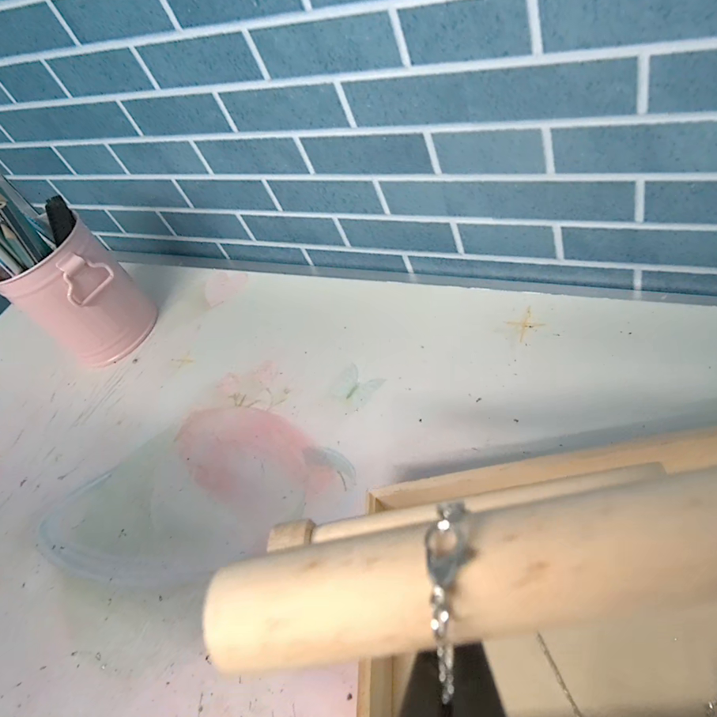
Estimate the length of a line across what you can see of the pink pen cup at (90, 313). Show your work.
Actual span ~ 11.3 cm
Edges: (41, 260), (127, 354)
Apparent span = sqrt((127 - 41)**2 + (354 - 260)**2) = 127 px
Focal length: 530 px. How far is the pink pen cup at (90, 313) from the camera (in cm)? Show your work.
Distance from the camera = focal length * actual span / apparent span = 530 * 11.3 / 127 = 47.2 cm
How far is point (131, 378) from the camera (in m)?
0.525
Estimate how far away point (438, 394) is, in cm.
42.3
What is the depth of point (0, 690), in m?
0.366
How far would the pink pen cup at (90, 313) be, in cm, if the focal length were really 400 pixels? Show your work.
Distance from the camera = focal length * actual span / apparent span = 400 * 11.3 / 127 = 35.6 cm
